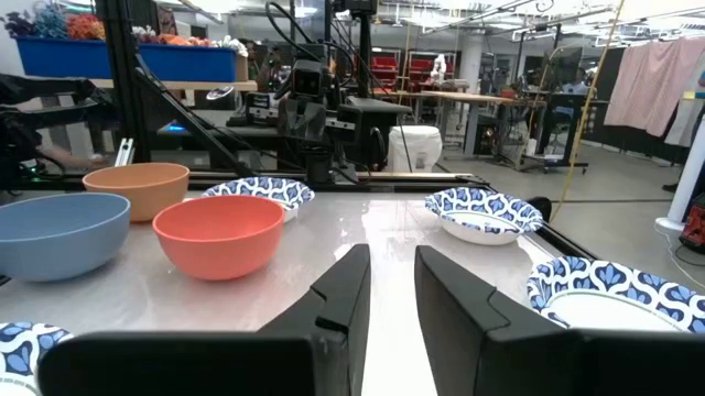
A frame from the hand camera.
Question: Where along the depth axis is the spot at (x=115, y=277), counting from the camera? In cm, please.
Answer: 40.5 centimetres

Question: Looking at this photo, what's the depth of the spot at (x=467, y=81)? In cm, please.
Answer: 444.3 centimetres

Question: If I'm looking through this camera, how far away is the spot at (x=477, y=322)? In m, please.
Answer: 0.064 metres

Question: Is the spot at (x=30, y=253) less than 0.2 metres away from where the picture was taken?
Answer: no

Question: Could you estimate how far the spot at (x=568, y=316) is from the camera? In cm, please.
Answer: 37.0 centimetres

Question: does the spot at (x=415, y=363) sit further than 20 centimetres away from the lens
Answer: yes

